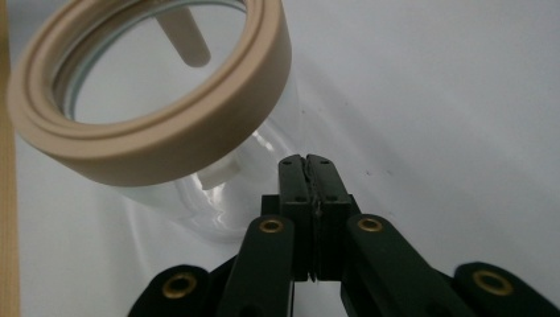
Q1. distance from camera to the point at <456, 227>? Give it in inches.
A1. 5.0 in from the camera.

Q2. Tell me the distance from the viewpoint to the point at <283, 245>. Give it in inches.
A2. About 2.5 in.

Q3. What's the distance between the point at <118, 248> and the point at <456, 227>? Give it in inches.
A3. About 6.7 in.

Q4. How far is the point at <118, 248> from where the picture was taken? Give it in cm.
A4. The camera is 15.3 cm from the point at <118, 248>.

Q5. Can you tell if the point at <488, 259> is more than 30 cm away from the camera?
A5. no

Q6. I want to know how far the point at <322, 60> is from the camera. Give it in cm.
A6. 18.5 cm from the camera.

